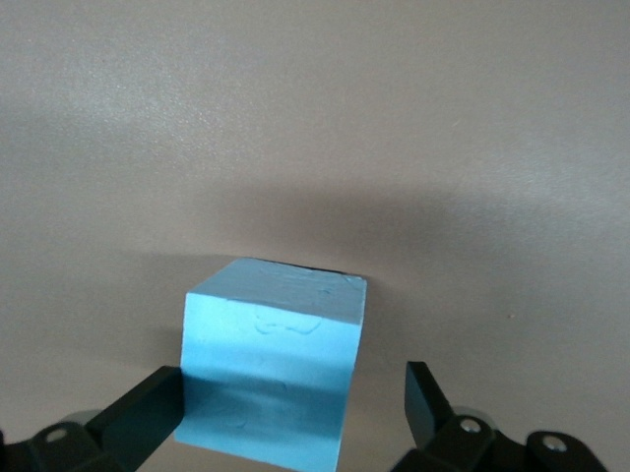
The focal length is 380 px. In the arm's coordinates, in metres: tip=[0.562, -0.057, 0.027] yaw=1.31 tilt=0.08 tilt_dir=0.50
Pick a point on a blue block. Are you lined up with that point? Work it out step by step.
Blue block: pixel (271, 365)
Where the gripper would land: (294, 384)
Gap right in the picture ≈ -0.007 m
Gap up in the picture ≈ 0.023 m
Picture right, in the arm's axes = (cos(yaw), sin(yaw)) = (cos(1.31), sin(1.31)) = (0.258, 0.966)
Picture up, in the arm's axes = (-sin(yaw), cos(yaw)) = (-0.966, 0.258)
Move = gap right * picture right + gap up * picture up = -0.007 * (0.258, 0.966) + 0.023 * (-0.966, 0.258) = (-0.024, -0.001) m
New position = tip + move = (0.562, -0.057) + (-0.024, -0.001) = (0.538, -0.058) m
Distance to move = sqrt((-0.024)^2 + (-0.001)^2) = 0.024 m
Lined up (within 0.02 m)? 0.024 >= 0.02, so no
